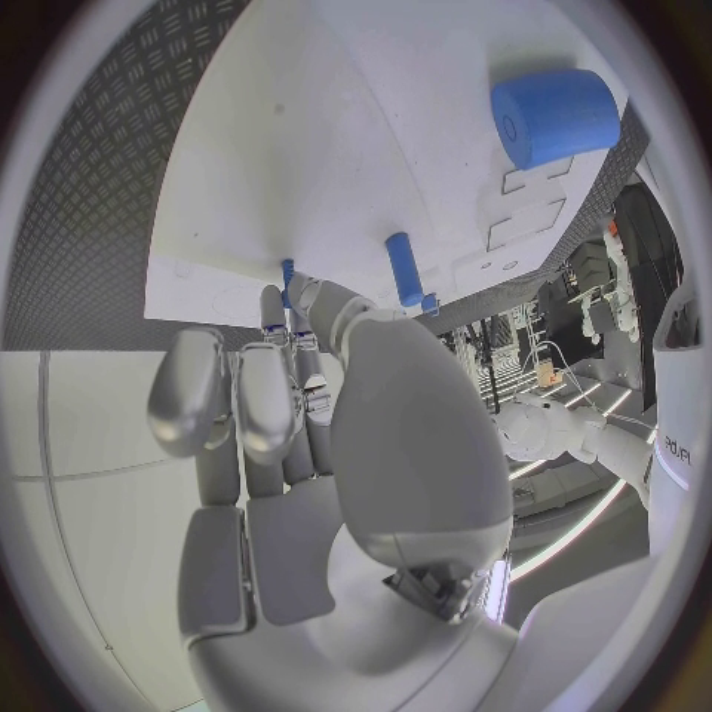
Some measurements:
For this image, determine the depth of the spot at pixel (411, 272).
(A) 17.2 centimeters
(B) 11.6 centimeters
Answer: B
